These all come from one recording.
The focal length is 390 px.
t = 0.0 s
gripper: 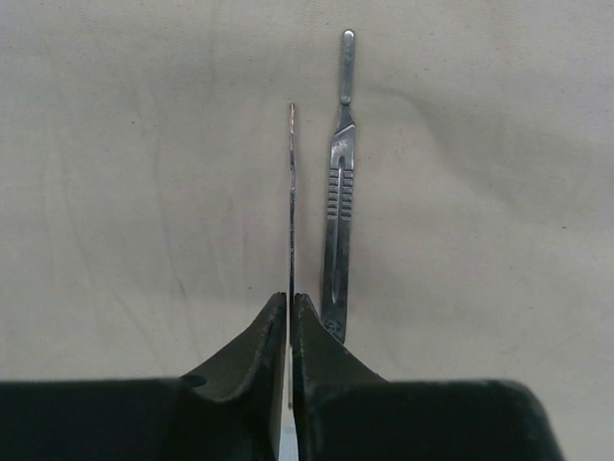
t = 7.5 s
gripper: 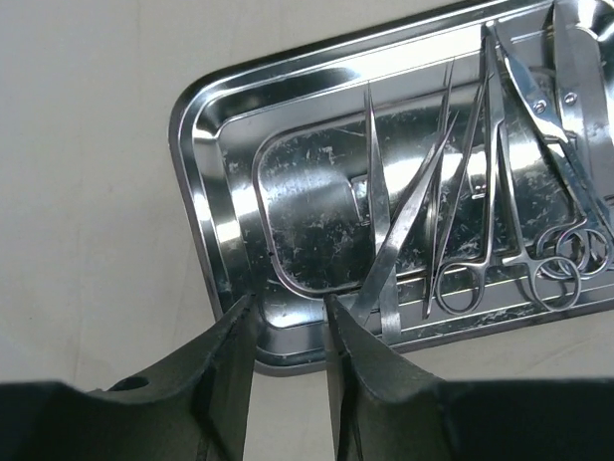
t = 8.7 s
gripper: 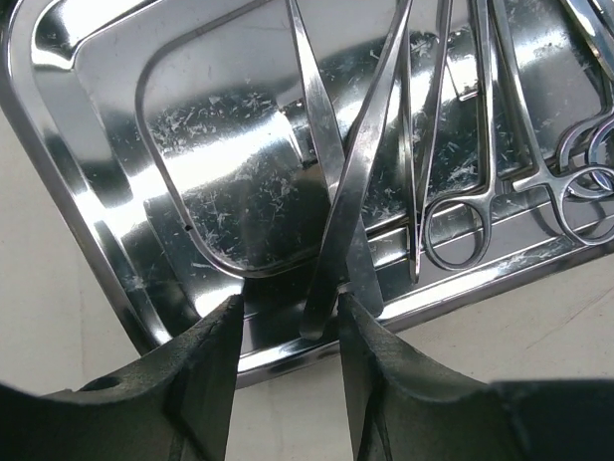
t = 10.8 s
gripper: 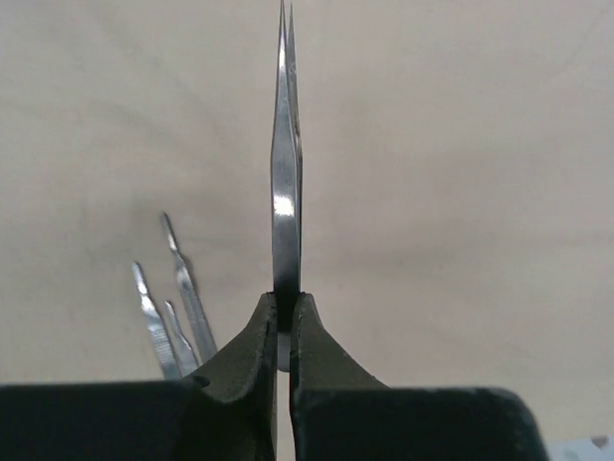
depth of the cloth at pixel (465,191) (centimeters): 22.1
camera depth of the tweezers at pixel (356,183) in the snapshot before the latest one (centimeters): 14.3
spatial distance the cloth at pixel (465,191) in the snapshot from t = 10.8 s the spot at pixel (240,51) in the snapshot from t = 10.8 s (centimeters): 14.6
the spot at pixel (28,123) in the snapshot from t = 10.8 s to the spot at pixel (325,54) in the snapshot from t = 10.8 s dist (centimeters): 16.0
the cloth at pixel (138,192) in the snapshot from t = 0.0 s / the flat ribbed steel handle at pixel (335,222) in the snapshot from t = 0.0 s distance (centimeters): 8.0
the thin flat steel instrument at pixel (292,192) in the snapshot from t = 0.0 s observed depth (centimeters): 15.1
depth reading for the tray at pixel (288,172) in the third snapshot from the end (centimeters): 20.9
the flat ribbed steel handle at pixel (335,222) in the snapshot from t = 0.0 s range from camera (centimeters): 15.5
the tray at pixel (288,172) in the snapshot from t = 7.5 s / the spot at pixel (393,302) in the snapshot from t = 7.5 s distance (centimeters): 9.0
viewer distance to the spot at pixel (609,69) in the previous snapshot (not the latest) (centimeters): 13.1
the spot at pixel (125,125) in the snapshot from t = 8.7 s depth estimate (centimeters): 14.3
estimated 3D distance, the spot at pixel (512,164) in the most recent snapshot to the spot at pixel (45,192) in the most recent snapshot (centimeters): 26.1
